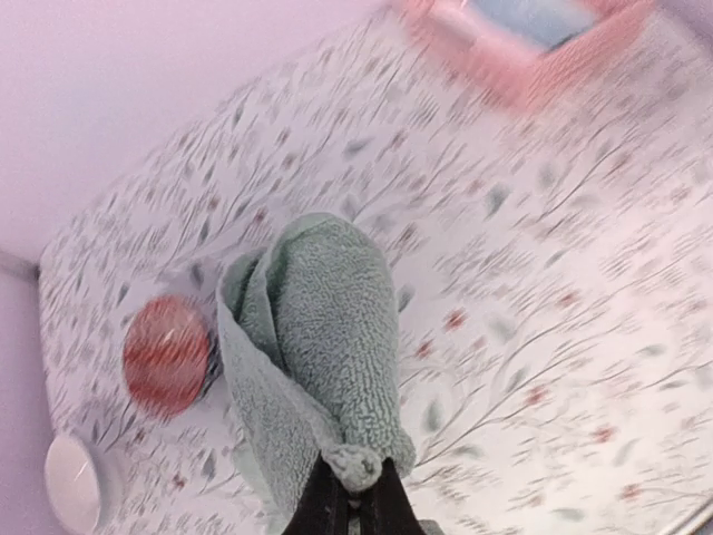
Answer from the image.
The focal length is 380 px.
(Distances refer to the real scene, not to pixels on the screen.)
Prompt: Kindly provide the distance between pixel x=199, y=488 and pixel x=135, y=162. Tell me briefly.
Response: 472 millimeters or so.

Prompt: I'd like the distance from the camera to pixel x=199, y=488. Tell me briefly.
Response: It's 324 millimeters away.

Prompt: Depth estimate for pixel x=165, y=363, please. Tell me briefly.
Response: The camera is 364 millimeters from pixel x=165, y=363.

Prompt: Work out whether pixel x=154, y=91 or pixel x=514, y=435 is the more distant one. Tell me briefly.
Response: Pixel x=154, y=91, I'd say.

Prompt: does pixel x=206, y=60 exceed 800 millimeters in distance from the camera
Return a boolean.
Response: False

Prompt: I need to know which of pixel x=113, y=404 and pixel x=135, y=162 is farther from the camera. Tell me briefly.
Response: That would be pixel x=135, y=162.

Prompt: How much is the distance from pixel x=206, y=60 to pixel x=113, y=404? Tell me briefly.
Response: Roughly 462 millimeters.

